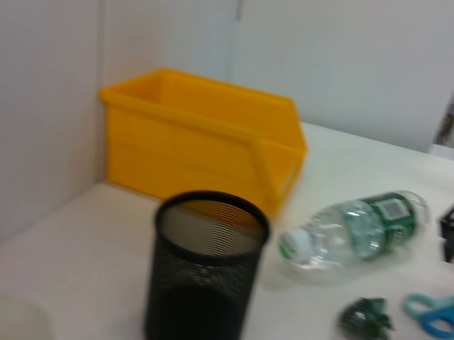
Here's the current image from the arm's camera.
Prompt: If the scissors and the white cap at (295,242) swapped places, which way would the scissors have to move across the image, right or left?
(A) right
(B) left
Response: (B)

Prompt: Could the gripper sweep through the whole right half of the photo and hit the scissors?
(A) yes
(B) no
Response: (A)

